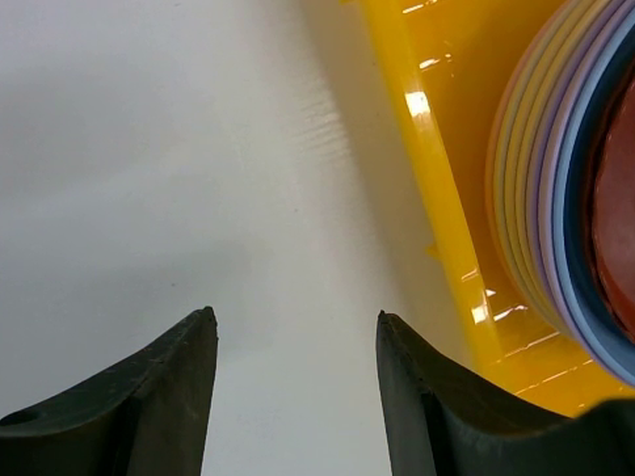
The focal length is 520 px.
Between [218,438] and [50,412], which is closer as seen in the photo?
[50,412]

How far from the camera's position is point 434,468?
0.08 metres

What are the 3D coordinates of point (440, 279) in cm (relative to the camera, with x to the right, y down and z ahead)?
(6.6, 2.3, 27.7)

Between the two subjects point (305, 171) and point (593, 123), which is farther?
point (305, 171)

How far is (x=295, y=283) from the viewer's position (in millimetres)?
266

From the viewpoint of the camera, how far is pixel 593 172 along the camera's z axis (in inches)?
7.54

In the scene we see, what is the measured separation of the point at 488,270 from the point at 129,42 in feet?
0.69

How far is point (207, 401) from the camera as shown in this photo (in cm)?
13.5

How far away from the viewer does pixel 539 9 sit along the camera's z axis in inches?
9.87

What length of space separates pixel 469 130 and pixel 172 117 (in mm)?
144

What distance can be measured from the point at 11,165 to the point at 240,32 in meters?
0.12

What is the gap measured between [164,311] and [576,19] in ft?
0.73

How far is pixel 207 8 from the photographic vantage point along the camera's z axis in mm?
232

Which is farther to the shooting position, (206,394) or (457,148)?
(457,148)

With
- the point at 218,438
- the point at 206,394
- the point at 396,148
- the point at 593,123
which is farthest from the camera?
the point at 218,438

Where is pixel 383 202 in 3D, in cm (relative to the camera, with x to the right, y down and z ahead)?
(3.4, -1.8, 26.3)

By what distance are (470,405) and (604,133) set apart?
151mm

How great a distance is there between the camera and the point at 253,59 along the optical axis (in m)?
0.24

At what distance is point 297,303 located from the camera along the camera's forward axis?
26.8 centimetres

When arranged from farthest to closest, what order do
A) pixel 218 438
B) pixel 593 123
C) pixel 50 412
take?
1. pixel 218 438
2. pixel 593 123
3. pixel 50 412

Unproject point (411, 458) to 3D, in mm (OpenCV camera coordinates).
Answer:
(17, 41, 94)

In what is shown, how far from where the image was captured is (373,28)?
0.623ft

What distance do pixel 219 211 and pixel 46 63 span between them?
99mm
